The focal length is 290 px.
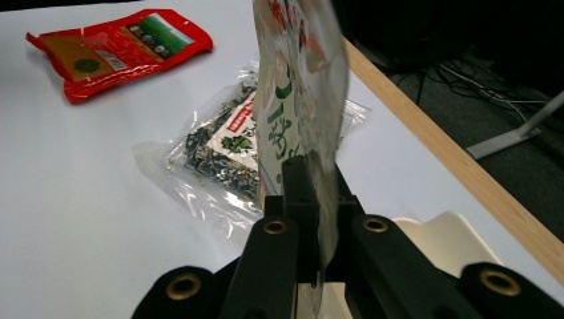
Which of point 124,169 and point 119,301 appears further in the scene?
point 124,169

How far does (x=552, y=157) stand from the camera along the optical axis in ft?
4.61

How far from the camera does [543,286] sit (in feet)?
0.98

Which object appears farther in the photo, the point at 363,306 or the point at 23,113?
the point at 23,113

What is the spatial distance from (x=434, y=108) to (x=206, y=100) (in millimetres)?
1457

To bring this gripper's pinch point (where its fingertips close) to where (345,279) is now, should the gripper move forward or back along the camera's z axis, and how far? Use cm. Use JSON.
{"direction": "back", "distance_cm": 3.5}

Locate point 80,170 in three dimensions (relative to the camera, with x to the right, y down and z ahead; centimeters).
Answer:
(-21.7, 1.2, 30.9)

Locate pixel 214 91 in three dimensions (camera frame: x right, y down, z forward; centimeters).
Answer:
(-9.4, -9.7, 40.8)

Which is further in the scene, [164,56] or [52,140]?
[164,56]

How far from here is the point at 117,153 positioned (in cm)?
32.7

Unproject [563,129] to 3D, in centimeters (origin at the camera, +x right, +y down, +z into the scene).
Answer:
(151.3, -16.1, 154.5)

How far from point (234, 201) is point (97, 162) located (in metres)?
0.16

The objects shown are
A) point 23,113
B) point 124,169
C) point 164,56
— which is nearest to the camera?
point 124,169

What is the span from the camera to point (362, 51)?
1.71 metres

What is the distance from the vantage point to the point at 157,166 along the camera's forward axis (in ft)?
1.06

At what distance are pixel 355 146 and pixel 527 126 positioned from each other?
1.49m

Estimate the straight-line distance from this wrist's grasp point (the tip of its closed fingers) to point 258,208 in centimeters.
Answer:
19.6

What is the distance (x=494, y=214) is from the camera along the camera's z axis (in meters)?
0.36

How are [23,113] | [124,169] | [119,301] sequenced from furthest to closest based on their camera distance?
[23,113] > [124,169] > [119,301]

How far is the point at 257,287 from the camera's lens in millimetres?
52

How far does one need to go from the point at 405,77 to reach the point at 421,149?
4.714ft

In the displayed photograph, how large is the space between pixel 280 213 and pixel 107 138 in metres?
0.33

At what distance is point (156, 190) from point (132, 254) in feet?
0.23

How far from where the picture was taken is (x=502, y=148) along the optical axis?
4.488 ft

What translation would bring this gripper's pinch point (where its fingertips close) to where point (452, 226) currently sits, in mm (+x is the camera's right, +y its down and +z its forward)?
(124, 46, 111)

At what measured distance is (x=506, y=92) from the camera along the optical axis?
1677 millimetres

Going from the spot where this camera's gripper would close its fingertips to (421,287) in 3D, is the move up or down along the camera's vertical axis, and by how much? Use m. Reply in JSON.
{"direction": "down", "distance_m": 0.016}
